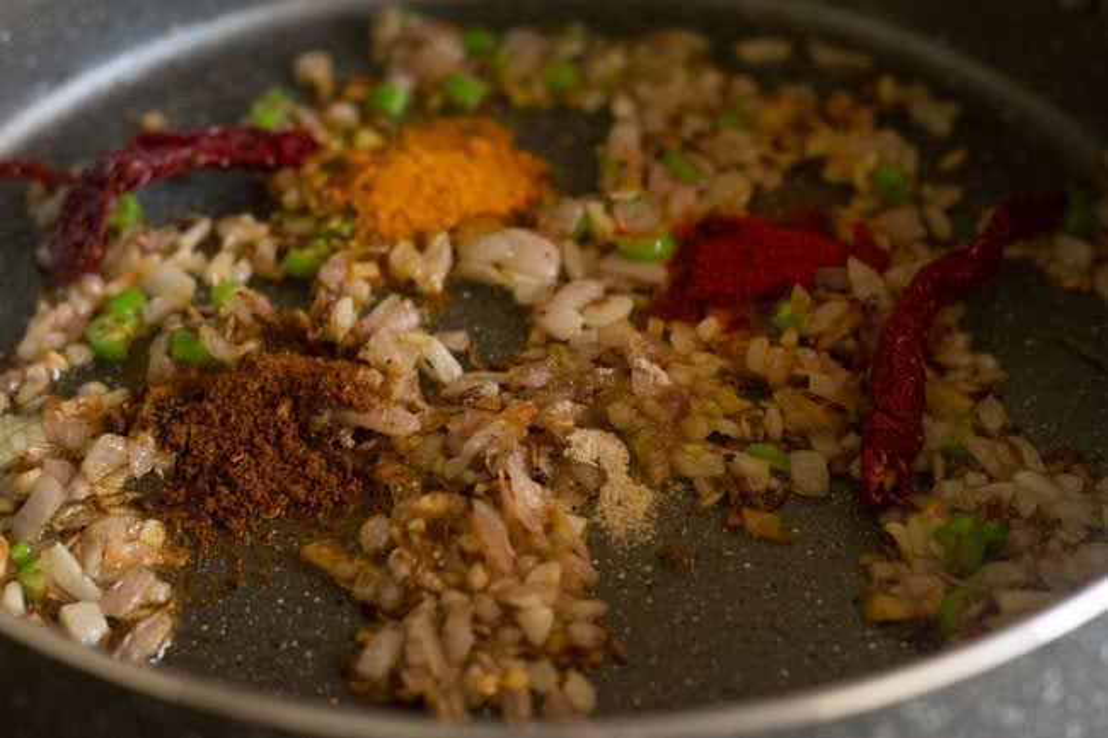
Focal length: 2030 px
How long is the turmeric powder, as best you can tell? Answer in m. 0.045 m
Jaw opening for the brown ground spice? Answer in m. 0.039 m
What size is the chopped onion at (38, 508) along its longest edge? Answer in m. 0.013 m
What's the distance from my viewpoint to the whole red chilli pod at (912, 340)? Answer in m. 0.379 m
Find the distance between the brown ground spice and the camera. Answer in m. 0.367 m
